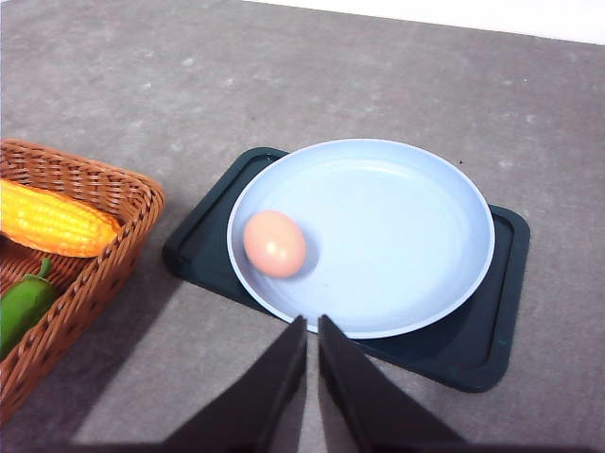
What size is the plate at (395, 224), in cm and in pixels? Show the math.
Physical span ≈ 19.2 cm
Opposite edges: (227, 238), (493, 238)
Apparent span = 493 − 227 = 266 px
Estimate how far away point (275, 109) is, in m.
0.482
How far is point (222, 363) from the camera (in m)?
0.288
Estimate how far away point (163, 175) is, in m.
0.417
